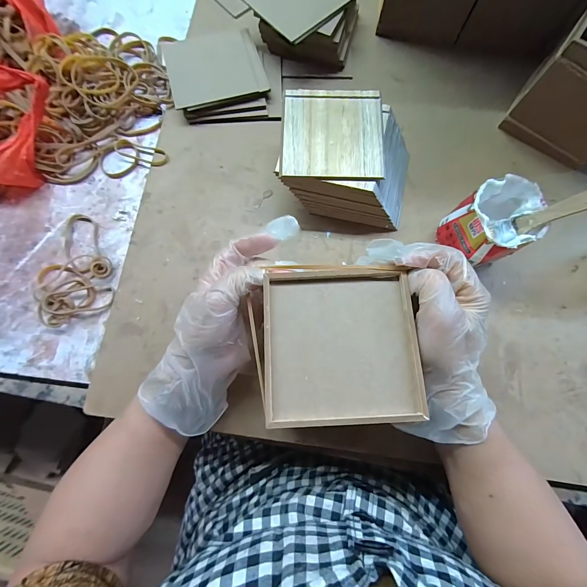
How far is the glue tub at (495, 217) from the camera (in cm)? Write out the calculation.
Opposite edges: (437, 242), (540, 189)
Actual span ≈ 12.2 cm
Span in pixels = √((540 - 437)² + (242 - 189)²) = 116 px
Focal length ≈ 290 px
Distance = focal length × actual span / span in pixels = 290 × 12.2 / 116 = 30.5 cm
